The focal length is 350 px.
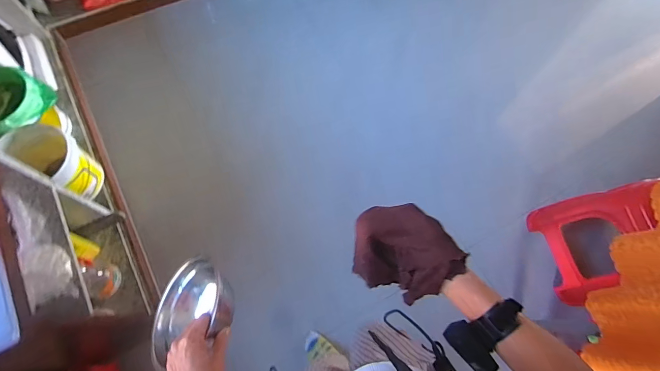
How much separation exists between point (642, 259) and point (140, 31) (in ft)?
6.835

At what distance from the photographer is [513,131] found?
79.41 inches

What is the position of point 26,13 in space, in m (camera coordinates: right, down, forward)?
(-1.272, -0.719, 1.465)

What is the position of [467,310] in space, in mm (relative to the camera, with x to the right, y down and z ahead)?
(187, 170, 477)

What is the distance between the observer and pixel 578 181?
5.745 feet

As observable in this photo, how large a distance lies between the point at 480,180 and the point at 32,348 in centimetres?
221.7

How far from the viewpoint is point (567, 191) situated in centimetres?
179.3

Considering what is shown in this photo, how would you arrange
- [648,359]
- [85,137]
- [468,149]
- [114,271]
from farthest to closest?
[468,149] → [85,137] → [114,271] → [648,359]

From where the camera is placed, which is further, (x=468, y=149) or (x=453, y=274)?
(x=468, y=149)

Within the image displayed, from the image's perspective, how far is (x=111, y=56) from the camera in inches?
65.25

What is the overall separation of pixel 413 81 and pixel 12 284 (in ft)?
7.081

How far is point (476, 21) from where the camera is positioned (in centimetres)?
198.0

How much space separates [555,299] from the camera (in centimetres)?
132.7

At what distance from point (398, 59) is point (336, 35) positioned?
429 millimetres

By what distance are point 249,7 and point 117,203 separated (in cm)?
135.9

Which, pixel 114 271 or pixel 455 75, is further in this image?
pixel 455 75

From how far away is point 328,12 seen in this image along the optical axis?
7.096 ft

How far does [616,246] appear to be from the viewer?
0.890m

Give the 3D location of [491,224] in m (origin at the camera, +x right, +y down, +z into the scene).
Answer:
(1.023, 0.246, 2.206)

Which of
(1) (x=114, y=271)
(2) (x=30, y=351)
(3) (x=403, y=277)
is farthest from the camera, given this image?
(1) (x=114, y=271)

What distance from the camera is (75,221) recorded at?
45.92 inches

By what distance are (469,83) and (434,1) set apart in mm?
531

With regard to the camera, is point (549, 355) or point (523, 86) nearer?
point (549, 355)
